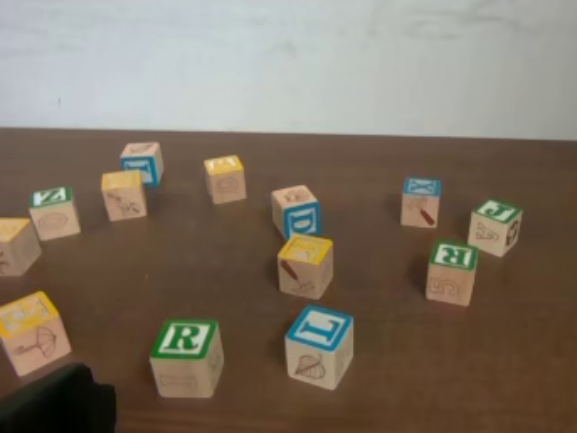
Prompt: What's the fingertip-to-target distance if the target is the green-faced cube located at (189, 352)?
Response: The green-faced cube located at (189, 352) lies roughly 226 mm from the fingertips.

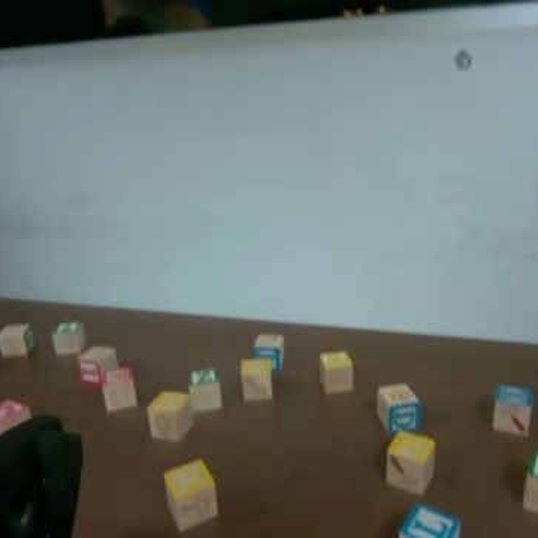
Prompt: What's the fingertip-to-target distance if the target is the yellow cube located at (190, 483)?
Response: The yellow cube located at (190, 483) lies roughly 307 mm from the fingertips.

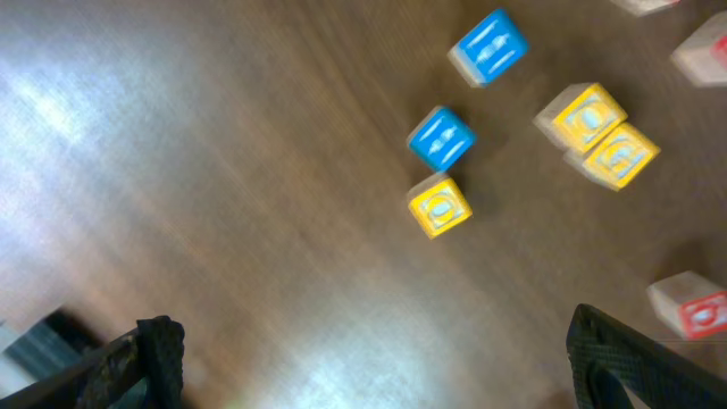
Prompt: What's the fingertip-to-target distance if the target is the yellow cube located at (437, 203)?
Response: The yellow cube located at (437, 203) lies roughly 163 mm from the fingertips.

